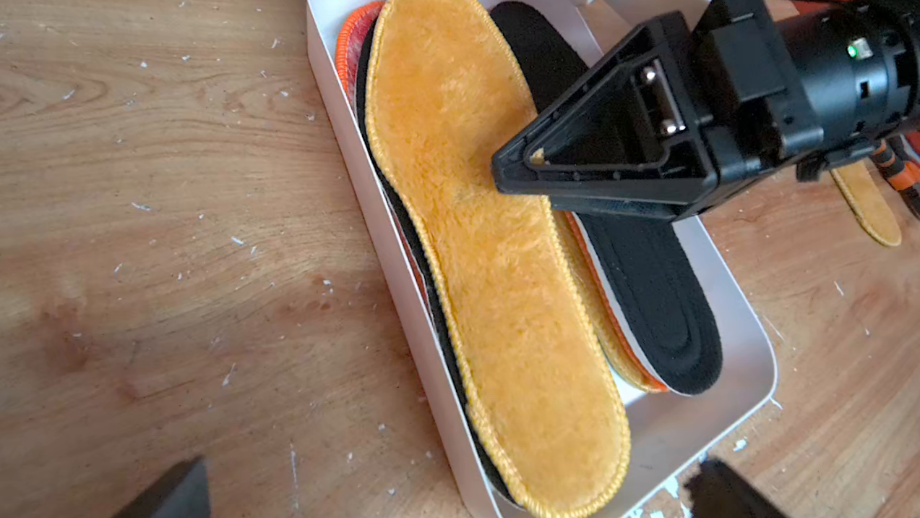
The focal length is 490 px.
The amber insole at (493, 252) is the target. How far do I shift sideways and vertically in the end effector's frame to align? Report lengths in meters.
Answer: 0.022 right, 0.024 down
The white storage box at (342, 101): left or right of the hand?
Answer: left
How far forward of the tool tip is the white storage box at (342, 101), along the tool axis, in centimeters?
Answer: 15.3
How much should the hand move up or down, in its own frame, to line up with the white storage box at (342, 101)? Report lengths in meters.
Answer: 0.029 up
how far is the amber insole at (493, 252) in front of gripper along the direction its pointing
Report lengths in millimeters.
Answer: 118
